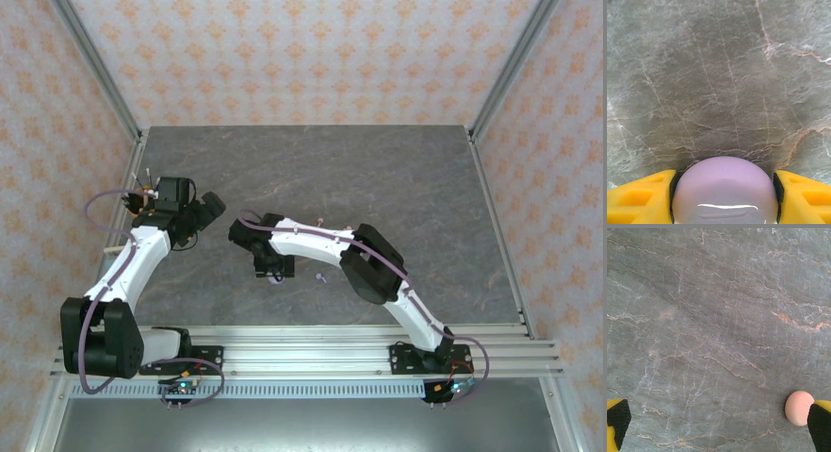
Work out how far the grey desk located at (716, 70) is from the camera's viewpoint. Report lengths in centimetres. About 7.5 cm
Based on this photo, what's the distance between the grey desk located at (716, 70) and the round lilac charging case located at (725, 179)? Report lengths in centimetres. About 4.5 cm
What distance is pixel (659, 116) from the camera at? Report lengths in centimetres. About 8.3 cm
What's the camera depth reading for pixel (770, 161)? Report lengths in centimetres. About 9.1 cm
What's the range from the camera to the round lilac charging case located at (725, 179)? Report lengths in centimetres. About 7.5 cm
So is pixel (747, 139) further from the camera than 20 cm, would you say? Nope
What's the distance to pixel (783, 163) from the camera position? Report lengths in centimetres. About 9.1 cm
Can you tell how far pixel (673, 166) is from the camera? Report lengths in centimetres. About 9.3 cm
